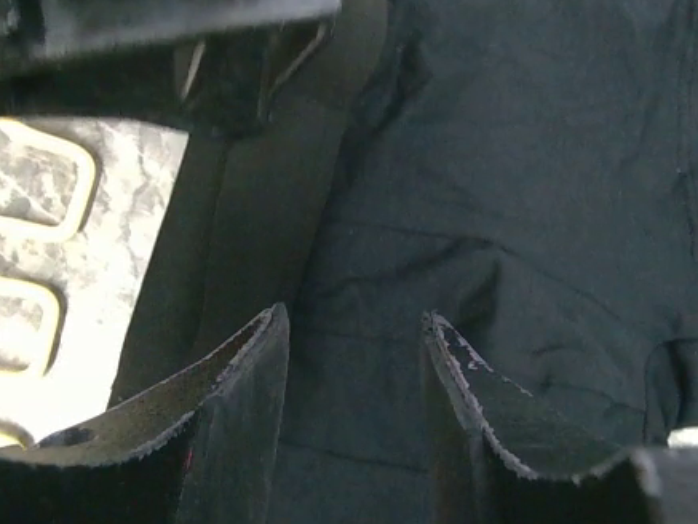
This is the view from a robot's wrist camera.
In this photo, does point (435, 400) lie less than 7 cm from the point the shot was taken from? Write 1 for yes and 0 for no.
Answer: 0
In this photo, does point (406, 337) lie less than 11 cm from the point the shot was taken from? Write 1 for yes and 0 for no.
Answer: 0
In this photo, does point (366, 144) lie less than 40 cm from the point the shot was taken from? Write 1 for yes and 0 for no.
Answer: 1
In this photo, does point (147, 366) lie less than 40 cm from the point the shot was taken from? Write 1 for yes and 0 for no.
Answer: 1
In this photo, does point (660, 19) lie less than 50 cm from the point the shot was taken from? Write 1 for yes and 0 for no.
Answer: 1
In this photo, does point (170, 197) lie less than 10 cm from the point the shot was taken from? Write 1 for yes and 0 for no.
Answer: 0
